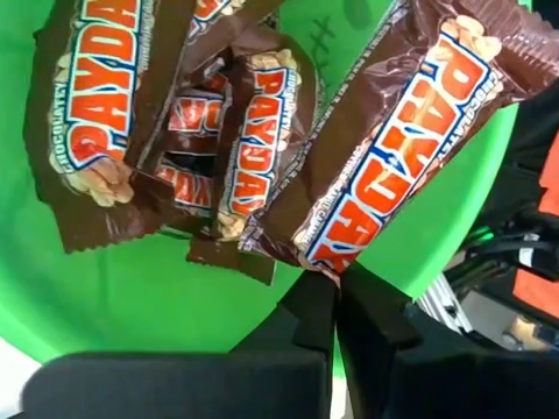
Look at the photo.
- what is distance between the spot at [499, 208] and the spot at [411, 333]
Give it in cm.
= 42.3
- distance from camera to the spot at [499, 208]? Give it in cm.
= 41.7
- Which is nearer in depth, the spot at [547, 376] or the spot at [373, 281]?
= spot at [547, 376]
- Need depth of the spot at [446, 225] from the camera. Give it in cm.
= 16.2
